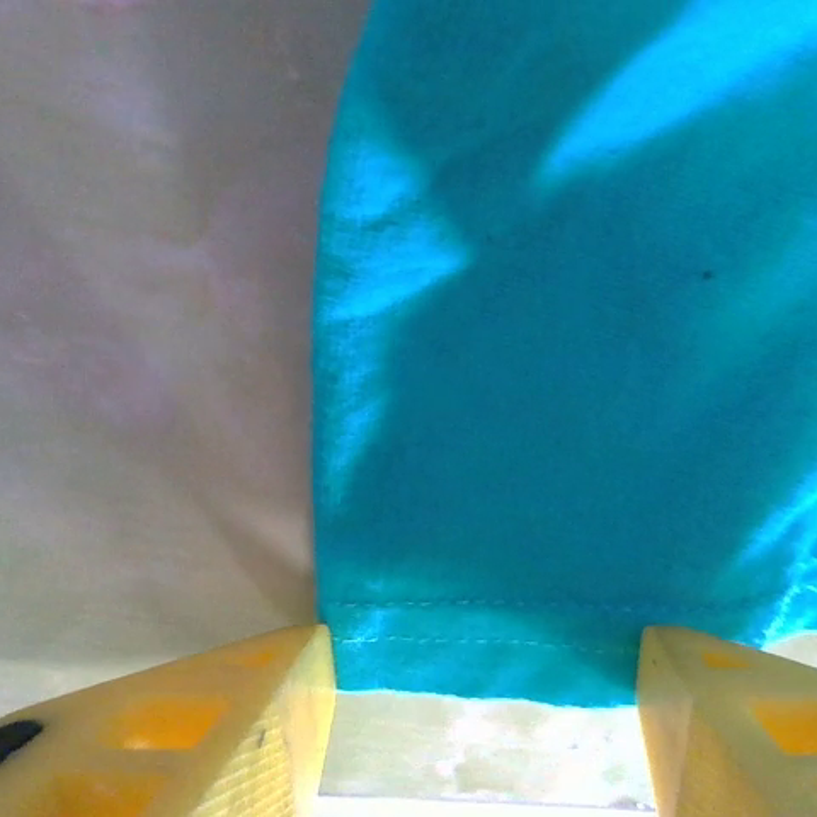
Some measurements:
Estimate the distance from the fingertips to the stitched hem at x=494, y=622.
0.4 cm
